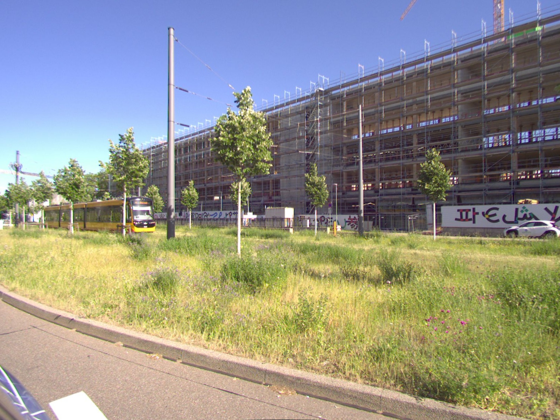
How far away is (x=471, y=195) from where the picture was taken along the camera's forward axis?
3799 cm

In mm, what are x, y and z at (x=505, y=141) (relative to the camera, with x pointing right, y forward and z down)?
(23892, 36538, -7093)

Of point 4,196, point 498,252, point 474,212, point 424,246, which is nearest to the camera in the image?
point 498,252

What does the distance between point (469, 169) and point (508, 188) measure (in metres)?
6.01

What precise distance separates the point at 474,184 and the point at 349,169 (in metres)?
17.0

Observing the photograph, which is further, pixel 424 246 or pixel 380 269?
pixel 424 246

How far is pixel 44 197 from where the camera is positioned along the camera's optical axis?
33.3 meters

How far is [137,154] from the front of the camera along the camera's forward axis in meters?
18.6

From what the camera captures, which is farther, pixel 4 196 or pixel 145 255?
pixel 4 196

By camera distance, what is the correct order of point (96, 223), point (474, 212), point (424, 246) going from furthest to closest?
point (96, 223) > point (474, 212) > point (424, 246)

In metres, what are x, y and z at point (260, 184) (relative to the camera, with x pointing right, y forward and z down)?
(-3.68, 68.63, -4.78)

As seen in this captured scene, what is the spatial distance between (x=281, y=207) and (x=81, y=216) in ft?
101

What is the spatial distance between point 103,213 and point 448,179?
102ft

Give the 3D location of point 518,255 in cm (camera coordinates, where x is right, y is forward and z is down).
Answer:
(954, 1380, 177)

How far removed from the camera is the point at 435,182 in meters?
21.8

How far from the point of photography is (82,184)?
87.1ft

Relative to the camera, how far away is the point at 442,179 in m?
21.7

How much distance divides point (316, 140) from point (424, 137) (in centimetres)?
1538

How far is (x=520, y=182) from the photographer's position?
35.6m

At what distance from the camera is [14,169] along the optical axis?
43997 millimetres

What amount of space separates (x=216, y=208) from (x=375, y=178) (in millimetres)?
38512

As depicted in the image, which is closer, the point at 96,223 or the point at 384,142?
the point at 96,223

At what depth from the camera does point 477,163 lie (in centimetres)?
4283
